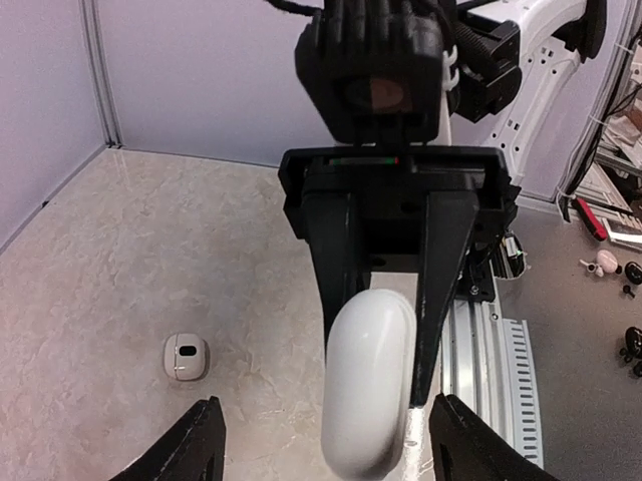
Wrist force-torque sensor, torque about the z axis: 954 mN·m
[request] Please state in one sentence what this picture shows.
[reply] The picture shows a black robotic gripper with a smooth, rounded white object at its fingers, above a pale work surface.
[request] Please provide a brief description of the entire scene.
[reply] A pale work surface is bordered by plain, light-coloured panels, and a small white block with a dark mark rests upon it. A black mechanical gripper extends from above with an elongated white object at its fingers, while dark fingertips appear at the lower edge of the view. Beyond the surface, on the right, there is a grey area with assorted items, including something red.
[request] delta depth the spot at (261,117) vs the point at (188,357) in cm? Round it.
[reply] roughly 32 cm
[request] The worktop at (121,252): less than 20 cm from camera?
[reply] no
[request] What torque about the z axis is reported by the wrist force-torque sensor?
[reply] 954 mN·m
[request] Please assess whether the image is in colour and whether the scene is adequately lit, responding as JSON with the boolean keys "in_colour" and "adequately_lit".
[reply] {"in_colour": true, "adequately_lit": true}
